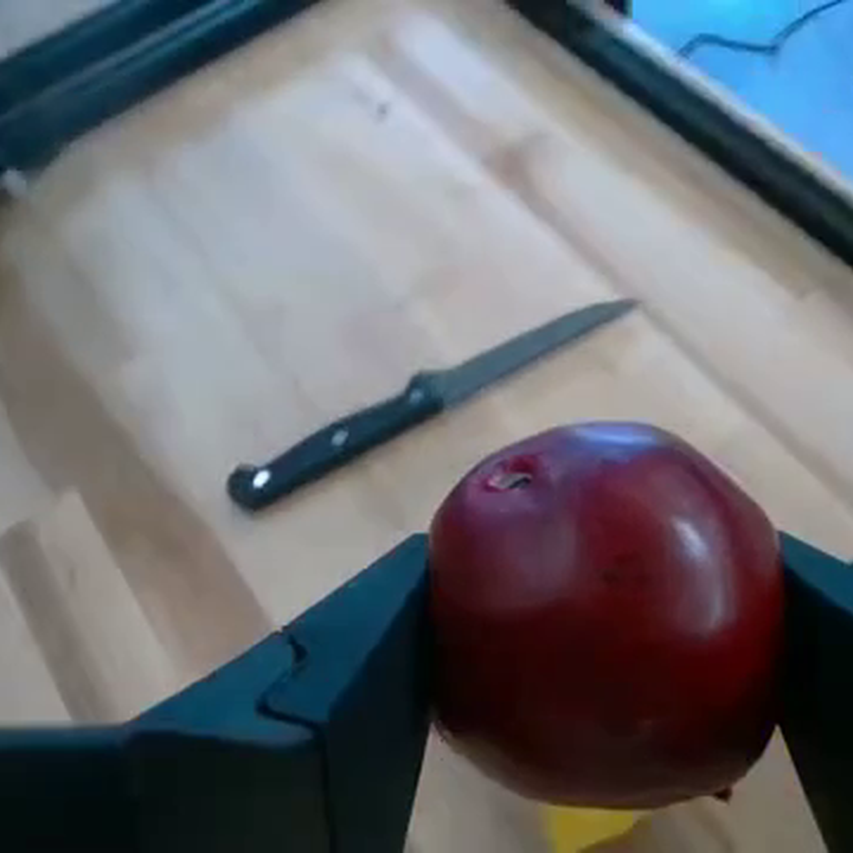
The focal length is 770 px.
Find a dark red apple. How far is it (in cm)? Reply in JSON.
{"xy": [607, 605], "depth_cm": 8.0}
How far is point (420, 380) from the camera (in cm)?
36.6
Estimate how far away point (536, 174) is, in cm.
43.1
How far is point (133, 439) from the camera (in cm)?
37.4
